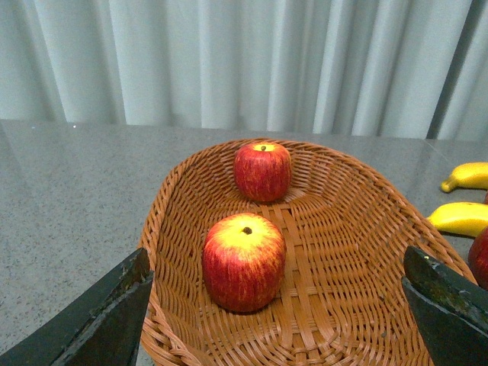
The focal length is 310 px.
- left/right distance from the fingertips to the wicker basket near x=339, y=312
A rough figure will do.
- 0.07 m right, roughly.
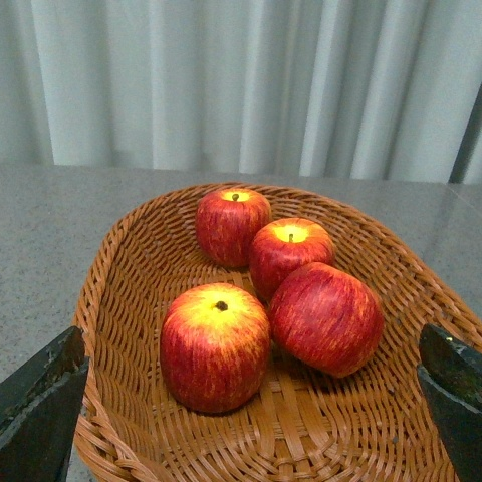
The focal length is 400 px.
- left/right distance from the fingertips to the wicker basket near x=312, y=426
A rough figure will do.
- 0.05 m right, roughly.
